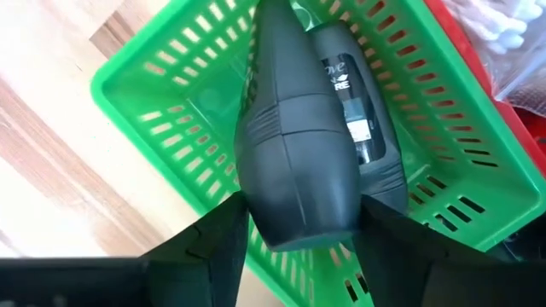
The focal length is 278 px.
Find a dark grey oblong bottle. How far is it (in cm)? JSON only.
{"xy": [294, 161], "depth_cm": 8.6}
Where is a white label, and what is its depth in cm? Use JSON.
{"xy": [354, 119], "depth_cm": 11.8}
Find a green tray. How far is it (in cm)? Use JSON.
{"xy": [154, 94], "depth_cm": 12.8}
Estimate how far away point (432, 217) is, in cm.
13.5
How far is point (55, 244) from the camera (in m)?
0.18
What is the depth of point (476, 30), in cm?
9.5
